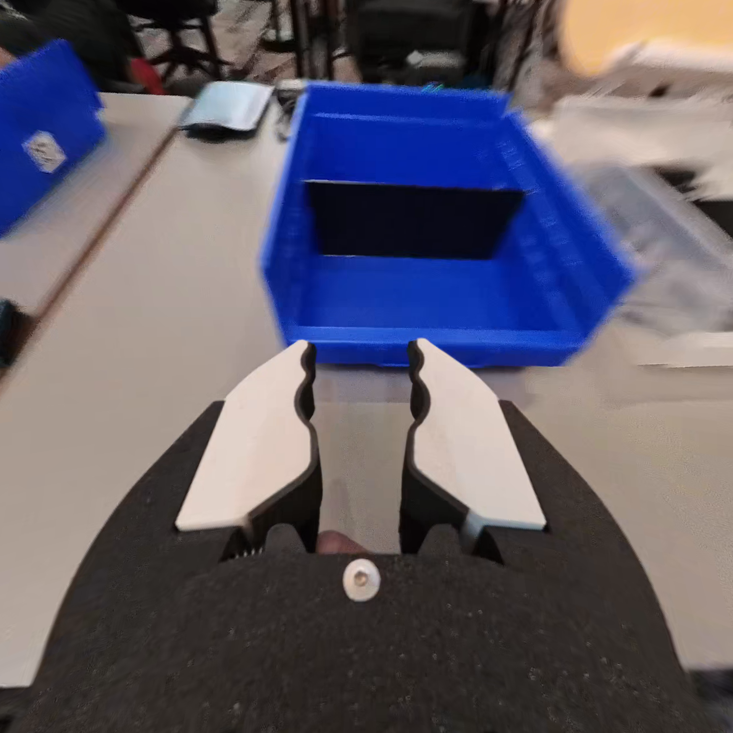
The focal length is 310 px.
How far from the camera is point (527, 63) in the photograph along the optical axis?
5.823 feet

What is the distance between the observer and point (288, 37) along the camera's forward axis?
7.804ft

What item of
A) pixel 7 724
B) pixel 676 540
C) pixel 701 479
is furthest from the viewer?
pixel 701 479

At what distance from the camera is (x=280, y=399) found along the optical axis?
0.09 m

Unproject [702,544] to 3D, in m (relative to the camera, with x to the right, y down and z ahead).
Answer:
(0.211, 0.112, 0.193)

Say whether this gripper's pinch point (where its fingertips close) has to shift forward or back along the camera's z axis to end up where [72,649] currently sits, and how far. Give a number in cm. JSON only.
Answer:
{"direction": "back", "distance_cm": 9.8}

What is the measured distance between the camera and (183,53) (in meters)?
2.13

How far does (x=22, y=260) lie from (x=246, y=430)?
1.306ft

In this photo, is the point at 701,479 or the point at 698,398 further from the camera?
the point at 698,398

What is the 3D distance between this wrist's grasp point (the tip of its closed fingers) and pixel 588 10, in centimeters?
48.2

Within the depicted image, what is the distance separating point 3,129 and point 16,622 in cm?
46.8

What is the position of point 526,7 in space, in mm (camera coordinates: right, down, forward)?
(869, -1952, 1673)

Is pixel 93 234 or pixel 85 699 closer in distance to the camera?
pixel 85 699

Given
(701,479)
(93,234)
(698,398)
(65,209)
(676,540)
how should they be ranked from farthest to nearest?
1. (65,209)
2. (93,234)
3. (698,398)
4. (701,479)
5. (676,540)

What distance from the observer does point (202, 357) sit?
25.0 cm

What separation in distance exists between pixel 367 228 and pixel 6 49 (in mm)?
725

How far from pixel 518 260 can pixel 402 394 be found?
168mm

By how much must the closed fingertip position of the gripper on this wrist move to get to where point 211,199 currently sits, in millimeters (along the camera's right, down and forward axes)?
(-187, -193, 230)

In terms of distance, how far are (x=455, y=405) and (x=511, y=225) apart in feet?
0.90

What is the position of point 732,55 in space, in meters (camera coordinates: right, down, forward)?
(0.411, -0.349, 0.345)

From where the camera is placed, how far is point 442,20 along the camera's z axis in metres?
1.28

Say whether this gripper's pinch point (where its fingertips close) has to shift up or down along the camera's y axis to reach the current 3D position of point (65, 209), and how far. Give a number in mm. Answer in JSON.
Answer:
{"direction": "up", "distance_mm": 171}

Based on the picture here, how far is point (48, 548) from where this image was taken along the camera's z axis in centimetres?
17.6

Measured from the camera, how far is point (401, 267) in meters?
0.32

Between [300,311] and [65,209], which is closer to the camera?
[300,311]

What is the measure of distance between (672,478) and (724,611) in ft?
0.24

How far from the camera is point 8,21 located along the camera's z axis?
0.51m
